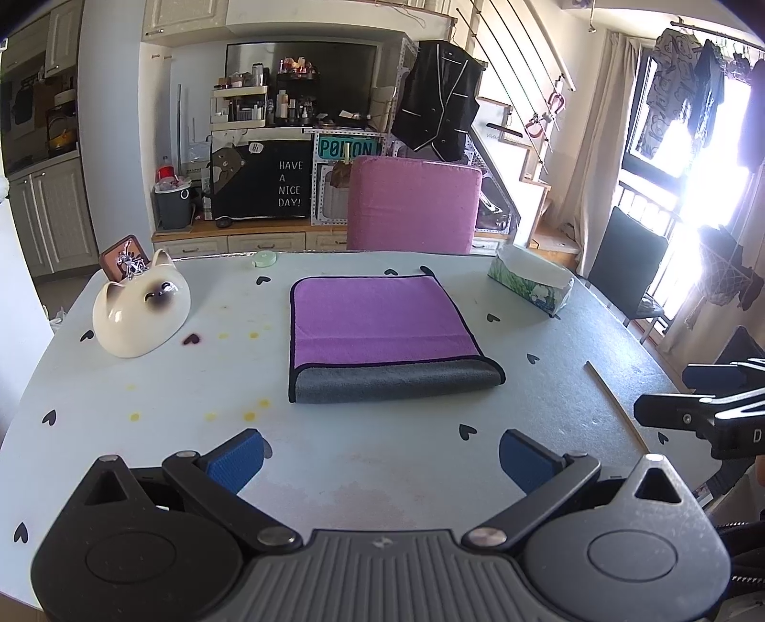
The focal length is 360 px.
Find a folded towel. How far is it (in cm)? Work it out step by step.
Pixel: (383, 335)
Edge pixels: (290, 341), (473, 336)
Apparent size = √((473 − 290)² + (341 − 336)²) = 183 px
Real size ≈ 30.0 cm
Distance = focal length × real size ÷ apparent size = 360 × 30.0 ÷ 183 = 59.0 cm
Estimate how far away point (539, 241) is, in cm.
253.2
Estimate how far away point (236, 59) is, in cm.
154.6
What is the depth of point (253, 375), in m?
0.468
